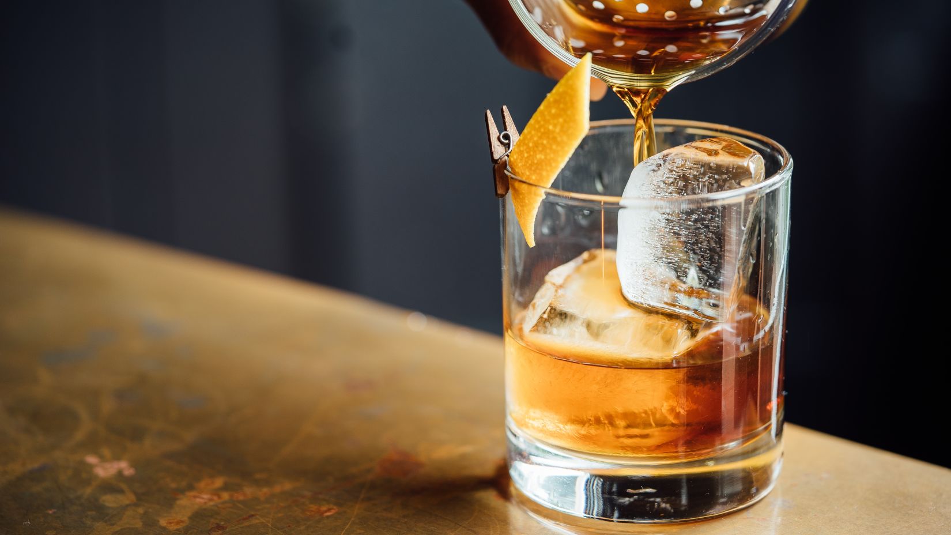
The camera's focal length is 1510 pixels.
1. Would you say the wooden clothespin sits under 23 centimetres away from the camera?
nope
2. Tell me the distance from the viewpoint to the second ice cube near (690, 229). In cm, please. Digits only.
42.4
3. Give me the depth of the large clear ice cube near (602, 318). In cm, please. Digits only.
44.1
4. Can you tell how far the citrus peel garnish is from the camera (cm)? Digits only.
44.0
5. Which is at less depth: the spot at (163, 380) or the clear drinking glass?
clear drinking glass
